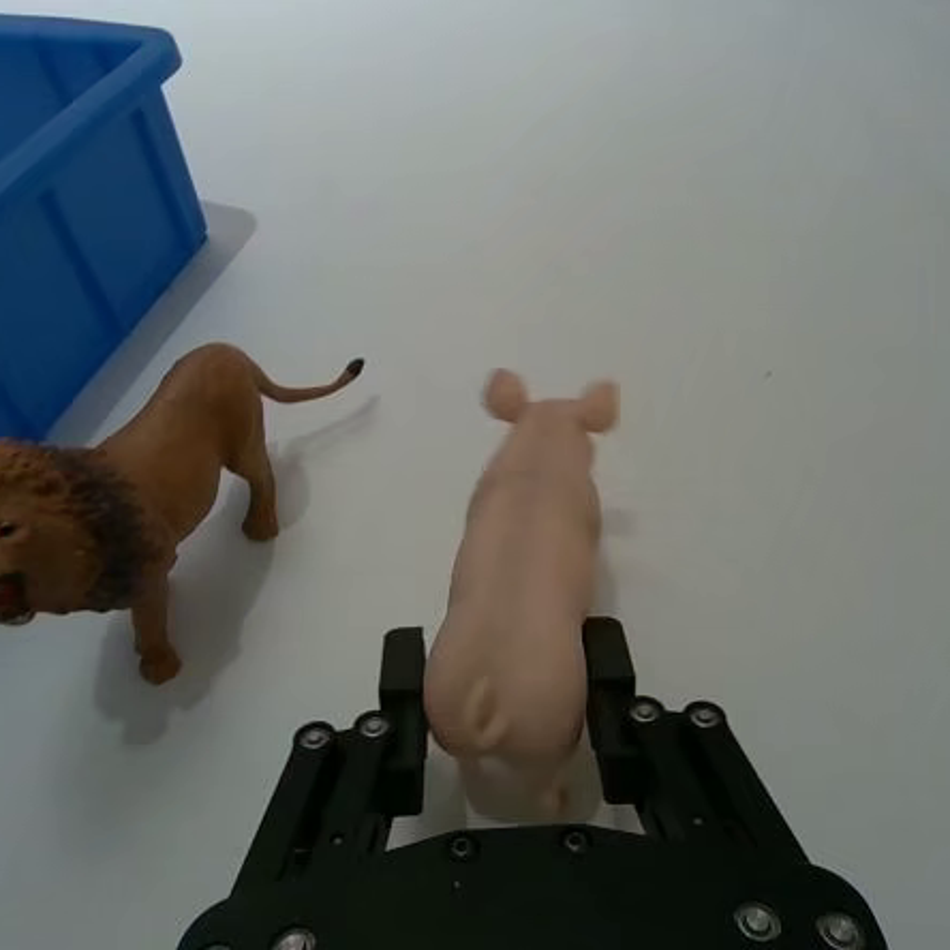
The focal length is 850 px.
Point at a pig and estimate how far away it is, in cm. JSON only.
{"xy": [527, 501], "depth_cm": 17.2}
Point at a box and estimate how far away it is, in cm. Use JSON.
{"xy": [5, 244], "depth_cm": 22.2}
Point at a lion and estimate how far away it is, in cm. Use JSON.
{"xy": [120, 501], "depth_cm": 16.4}
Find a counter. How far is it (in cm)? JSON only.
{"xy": [912, 244], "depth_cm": 28.9}
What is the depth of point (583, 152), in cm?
34.2
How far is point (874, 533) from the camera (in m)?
0.214
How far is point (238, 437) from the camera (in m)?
0.207
